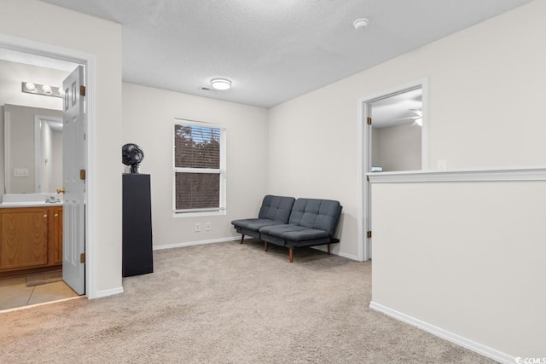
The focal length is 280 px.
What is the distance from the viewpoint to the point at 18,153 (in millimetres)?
3496

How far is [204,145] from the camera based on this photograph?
4992 millimetres

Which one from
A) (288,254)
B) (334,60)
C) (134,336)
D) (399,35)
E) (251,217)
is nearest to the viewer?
(134,336)

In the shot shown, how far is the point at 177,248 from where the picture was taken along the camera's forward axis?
14.7 feet

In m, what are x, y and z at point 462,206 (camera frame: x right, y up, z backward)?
(1.19, -0.16, -1.78)

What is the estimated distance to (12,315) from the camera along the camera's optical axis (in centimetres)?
217

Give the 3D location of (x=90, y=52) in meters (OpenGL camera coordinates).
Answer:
(-1.61, 1.14, -2.48)

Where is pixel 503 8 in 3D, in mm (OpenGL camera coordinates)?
(1954, 1474, -2395)

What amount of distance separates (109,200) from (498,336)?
3022 millimetres

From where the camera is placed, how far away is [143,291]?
8.67 feet

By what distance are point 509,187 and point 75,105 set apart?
135 inches

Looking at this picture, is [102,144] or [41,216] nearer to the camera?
[102,144]

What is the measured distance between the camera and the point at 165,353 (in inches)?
66.0

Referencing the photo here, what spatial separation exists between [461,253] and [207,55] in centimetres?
315

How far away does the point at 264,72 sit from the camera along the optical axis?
12.5ft

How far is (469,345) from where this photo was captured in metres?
1.72

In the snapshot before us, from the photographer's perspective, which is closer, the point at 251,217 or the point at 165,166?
the point at 165,166

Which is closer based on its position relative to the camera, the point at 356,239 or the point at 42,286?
the point at 42,286

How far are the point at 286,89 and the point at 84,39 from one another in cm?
275

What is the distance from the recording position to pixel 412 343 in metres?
1.78

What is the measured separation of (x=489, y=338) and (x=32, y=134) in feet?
16.3

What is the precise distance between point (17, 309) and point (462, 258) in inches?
131

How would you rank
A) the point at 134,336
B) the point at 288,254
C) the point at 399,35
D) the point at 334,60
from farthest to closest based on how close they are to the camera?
the point at 288,254
the point at 334,60
the point at 399,35
the point at 134,336
